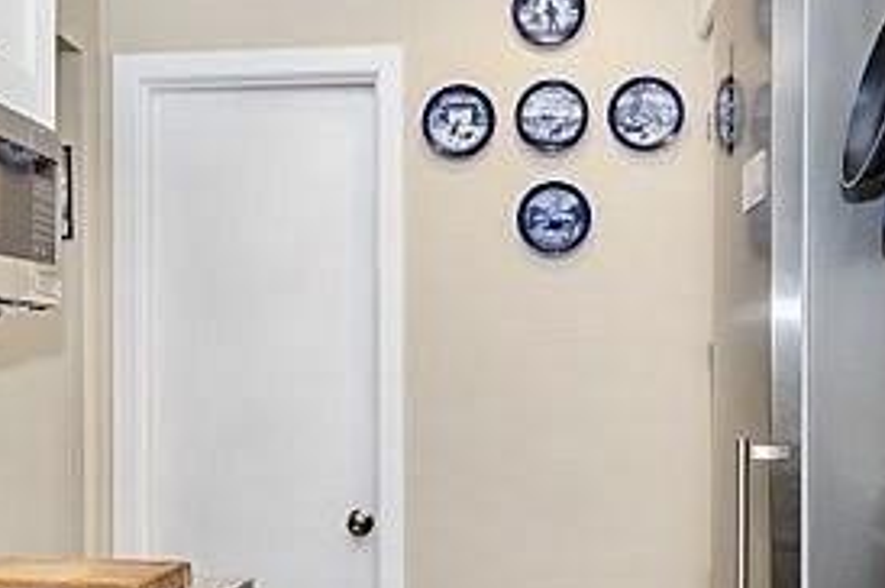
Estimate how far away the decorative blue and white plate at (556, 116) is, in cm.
324.2
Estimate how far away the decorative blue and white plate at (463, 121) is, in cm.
328.1
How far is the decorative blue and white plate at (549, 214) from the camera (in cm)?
324.8
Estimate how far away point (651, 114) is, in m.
3.211
